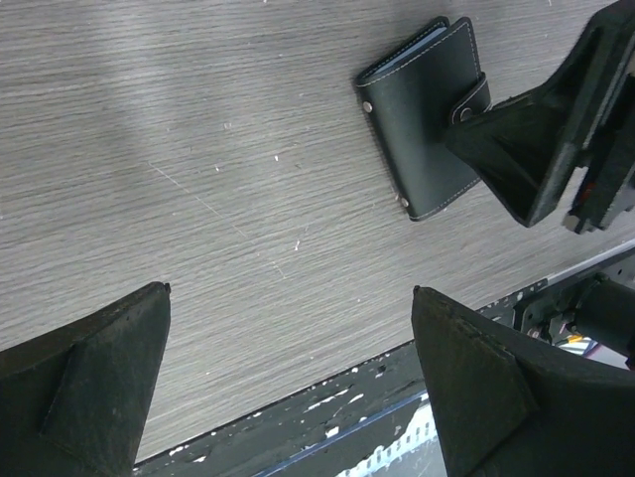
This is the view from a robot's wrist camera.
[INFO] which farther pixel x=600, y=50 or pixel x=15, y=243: pixel x=15, y=243
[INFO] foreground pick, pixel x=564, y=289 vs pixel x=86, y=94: pixel x=86, y=94
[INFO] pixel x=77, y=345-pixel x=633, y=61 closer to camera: pixel x=77, y=345
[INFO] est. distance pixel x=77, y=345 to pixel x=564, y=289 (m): 0.447
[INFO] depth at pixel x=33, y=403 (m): 0.069
